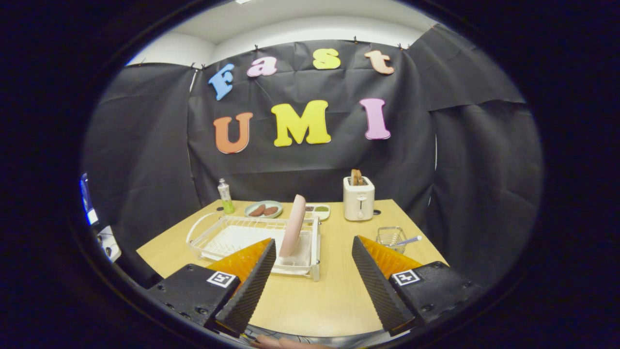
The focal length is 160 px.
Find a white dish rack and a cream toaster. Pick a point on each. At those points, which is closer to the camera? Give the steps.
White dish rack: pixel (238, 231), depth ≈ 54.0 cm
Cream toaster: pixel (358, 195), depth ≈ 59.5 cm
Depths: 54.0 < 59.5
Answer: white dish rack
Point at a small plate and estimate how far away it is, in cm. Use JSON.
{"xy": [268, 202], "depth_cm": 87.1}
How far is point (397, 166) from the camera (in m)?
0.88
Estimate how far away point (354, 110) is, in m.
0.83
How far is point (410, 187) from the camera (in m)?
0.88
